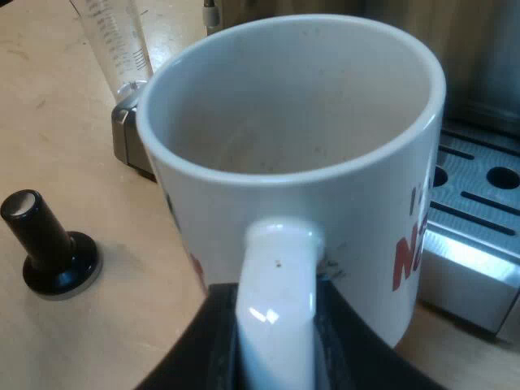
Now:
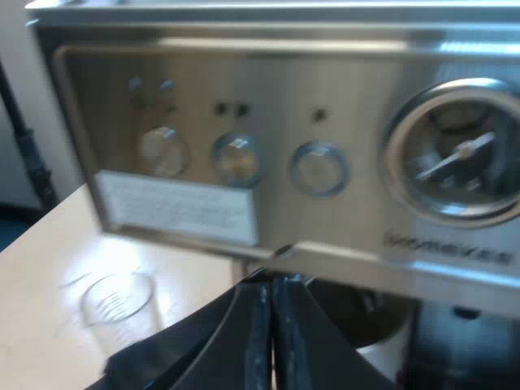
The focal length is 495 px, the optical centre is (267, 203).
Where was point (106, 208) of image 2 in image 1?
out of view
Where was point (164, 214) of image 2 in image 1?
out of view
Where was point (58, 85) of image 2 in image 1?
out of view
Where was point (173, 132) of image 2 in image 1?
out of view
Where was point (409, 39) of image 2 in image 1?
out of view
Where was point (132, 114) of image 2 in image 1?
out of view
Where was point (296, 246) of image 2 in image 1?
out of view
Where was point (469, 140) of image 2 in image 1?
out of view
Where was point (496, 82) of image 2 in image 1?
out of view
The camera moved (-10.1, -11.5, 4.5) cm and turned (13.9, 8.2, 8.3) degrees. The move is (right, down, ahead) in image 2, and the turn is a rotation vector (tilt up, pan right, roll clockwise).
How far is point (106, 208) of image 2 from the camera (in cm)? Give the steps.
Match in image 1: out of view, so can't triangulate
Estimated depth ~ 21.8 cm
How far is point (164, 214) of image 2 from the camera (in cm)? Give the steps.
Match in image 1: out of view, so can't triangulate
Estimated depth ~ 20.5 cm
